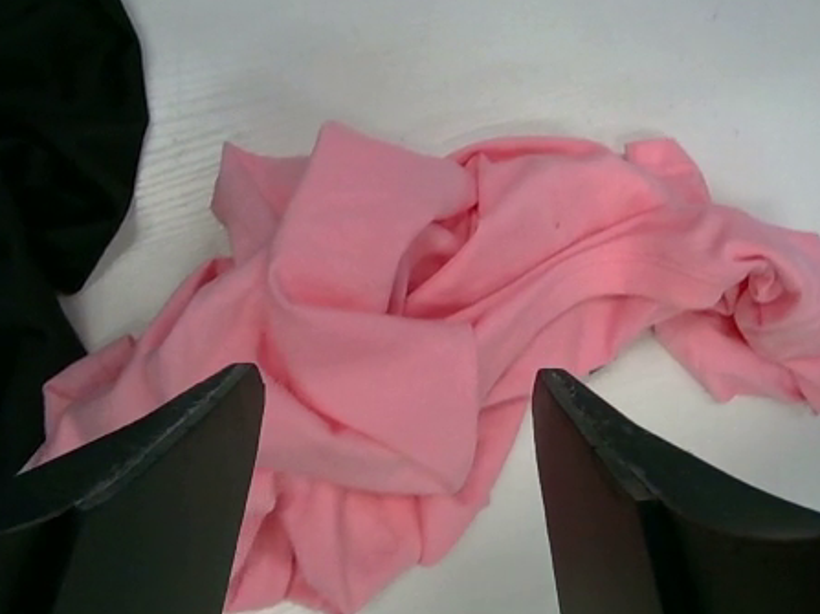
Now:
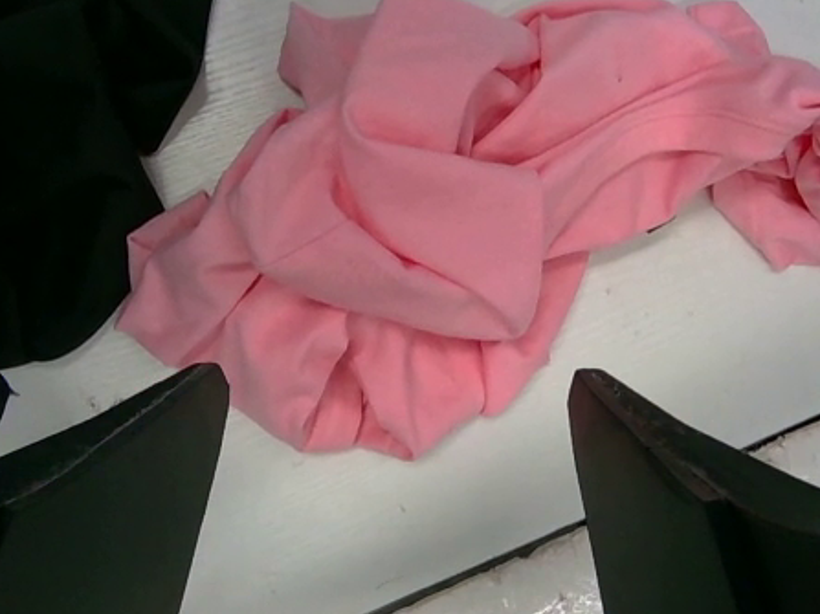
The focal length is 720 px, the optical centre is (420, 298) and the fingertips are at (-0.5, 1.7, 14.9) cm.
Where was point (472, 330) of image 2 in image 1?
[406, 487]
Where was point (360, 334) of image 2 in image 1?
[290, 488]
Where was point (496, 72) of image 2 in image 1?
[430, 225]
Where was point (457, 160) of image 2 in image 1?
[387, 321]
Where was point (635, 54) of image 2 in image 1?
[572, 200]
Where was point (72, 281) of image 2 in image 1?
out of view
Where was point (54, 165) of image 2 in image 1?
out of view
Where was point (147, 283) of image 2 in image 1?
[62, 437]
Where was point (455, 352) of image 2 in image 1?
[391, 503]
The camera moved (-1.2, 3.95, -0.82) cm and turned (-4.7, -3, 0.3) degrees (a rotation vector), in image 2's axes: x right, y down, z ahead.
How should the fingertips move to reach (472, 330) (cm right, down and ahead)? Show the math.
In image 1: (406, 487)
Lens distortion: small
Corrected for the turn = (406, 487) rotated by (4.7, 3, -0.3) degrees = (444, 425)
Disparity in y = 425 - 330 = 95 px
Pixels from centre = 425 - 298 = 127 px
Depth = (focal length * move down - pixels from centre * move ahead) / disparity = (720 * 3.95 - 127 * (-0.82)) / 95 = (2844 - (-104.14)) / 95 = 2948.14 / 95 = 31.0 cm
Right of the camera = (x - centre x) * depth / focal length = (472 - 420) * 31.0 / 720 = 2.2 cm
Down from the camera = (y - centre y) * depth / focal length = (330 - 298) * 31.0 / 720 = 1.4 cm
Offset = (right, down, depth) - fingertips = (2.2, 1.4, 31.0) - (-0.5, 1.7, 14.9) = (2.7, -0.3, 16.1) cm
Would closing now pinch that exact spot? no
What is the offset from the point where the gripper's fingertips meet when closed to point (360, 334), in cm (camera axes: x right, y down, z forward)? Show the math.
In image 1: (290, 488)
Lens distortion: small
Corrected for the turn = (290, 488) rotated by (4.7, 3, -0.3) degrees = (331, 425)
Disparity in y = 425 - 334 = 91 px
Pixels from centre = 425 - 298 = 127 px
Depth = (focal length * move down - pixels from centre * move ahead) / disparity = (720 * 3.95 - 127 * (-0.82)) / 91 = (2844 - (-104.14)) / 91 = 2948.14 / 91 = 32.4 cm
Right of the camera = (x - centre x) * depth / focal length = (360 - 420) * 32.4 / 720 = -2.7 cm
Down from the camera = (y - centre y) * depth / focal length = (334 - 298) * 32.4 / 720 = 1.6 cm
Offset = (right, down, depth) - fingertips = (-2.7, 1.6, 32.4) - (-0.5, 1.7, 14.9) = (-2.2, -0.1, 17.5) cm
Would closing now pinch that exact spot? no
